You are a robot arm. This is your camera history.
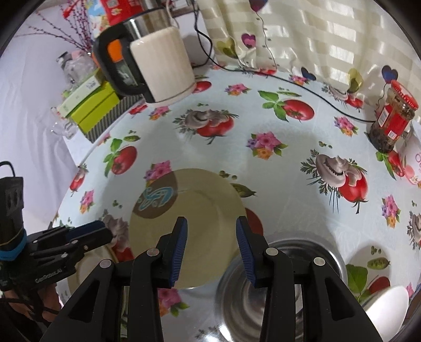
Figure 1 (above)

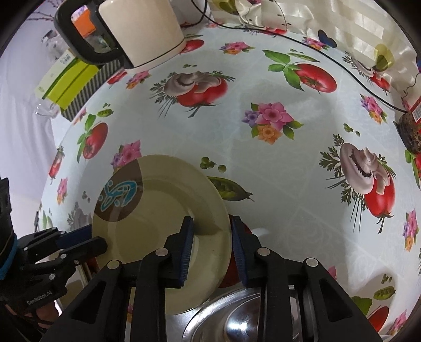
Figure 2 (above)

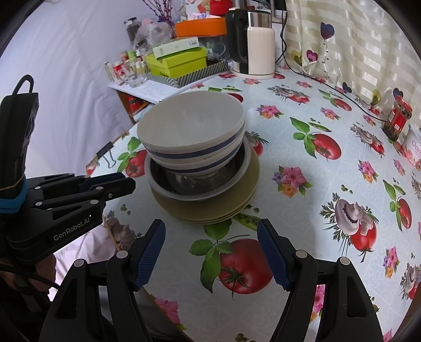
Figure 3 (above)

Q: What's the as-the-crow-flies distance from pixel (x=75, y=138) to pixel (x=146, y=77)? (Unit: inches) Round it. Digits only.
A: 27
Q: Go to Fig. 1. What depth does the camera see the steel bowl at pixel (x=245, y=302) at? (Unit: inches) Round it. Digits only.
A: 5
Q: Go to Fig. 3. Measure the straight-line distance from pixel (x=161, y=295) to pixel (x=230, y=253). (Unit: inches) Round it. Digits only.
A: 4
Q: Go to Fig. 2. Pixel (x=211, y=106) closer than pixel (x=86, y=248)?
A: no
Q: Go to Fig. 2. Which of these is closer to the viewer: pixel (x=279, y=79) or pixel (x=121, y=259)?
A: pixel (x=121, y=259)
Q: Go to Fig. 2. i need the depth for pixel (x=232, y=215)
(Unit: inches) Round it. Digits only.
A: 5
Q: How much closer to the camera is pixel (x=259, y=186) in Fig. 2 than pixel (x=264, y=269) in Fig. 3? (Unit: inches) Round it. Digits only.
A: 1
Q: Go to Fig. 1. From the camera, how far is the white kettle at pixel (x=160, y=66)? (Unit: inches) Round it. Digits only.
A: 10
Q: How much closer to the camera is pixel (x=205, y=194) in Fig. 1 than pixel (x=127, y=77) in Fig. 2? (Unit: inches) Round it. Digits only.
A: 2
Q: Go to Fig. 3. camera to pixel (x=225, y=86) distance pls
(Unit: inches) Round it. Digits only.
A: 16
